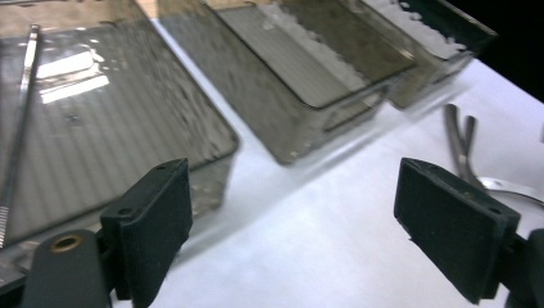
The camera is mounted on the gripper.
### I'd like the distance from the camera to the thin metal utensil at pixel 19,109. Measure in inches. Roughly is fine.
9 inches

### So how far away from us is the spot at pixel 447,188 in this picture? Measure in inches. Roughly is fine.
3 inches

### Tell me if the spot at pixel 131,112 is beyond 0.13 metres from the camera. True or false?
true

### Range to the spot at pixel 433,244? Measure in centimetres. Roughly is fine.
8 centimetres

